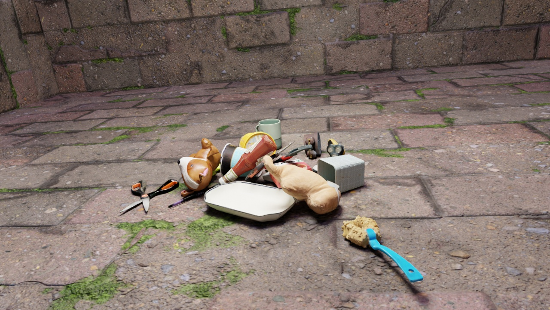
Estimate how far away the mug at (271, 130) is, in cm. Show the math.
Edge pixels: (277, 119), (277, 149)
True size parallel to the image plane ~ 11.7 cm
Size in pixels = 149 - 119 = 30 px
Focal length ~ 390 px
Distance from the camera = focal length * true size / size in pixels = 390 * 11.7 / 30 = 152.1 cm
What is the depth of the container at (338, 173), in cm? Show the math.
Edge pixels: (317, 173), (364, 173)
True size parallel to the image plane ~ 13.5 cm
Size in pixels = 364 - 317 = 47 px
Distance from the camera = focal length * true size / size in pixels = 390 * 13.5 / 47 = 112.0 cm
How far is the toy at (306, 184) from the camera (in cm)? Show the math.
Edge pixels: (262, 160), (338, 204)
True size parallel to the image plane ~ 23.0 cm
Size in pixels = sqrt((338 - 262)**2 + (204 - 160)**2) = 88 px
Distance from the camera = focal length * true size / size in pixels = 390 * 23.0 / 88 = 101.9 cm
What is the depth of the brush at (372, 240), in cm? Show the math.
Edge pixels: (343, 222), (422, 275)
True size parallel to the image plane ~ 19.4 cm
Size in pixels = sqrt((422 - 343)**2 + (275 - 222)**2) = 95 px
Distance from the camera = focal length * true size / size in pixels = 390 * 19.4 / 95 = 79.6 cm
